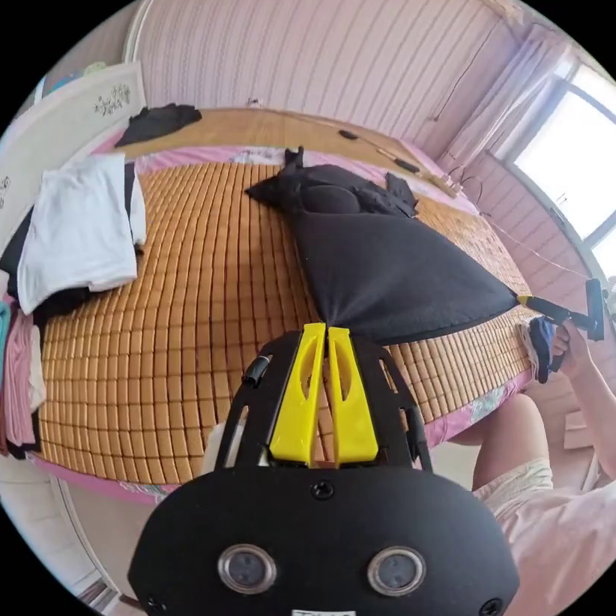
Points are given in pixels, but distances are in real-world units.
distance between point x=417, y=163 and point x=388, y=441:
147 cm
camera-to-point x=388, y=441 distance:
6 cm
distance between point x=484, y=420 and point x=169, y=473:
67 cm
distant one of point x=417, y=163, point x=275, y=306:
point x=417, y=163
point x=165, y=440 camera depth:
21 cm
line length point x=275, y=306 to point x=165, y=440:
26 cm
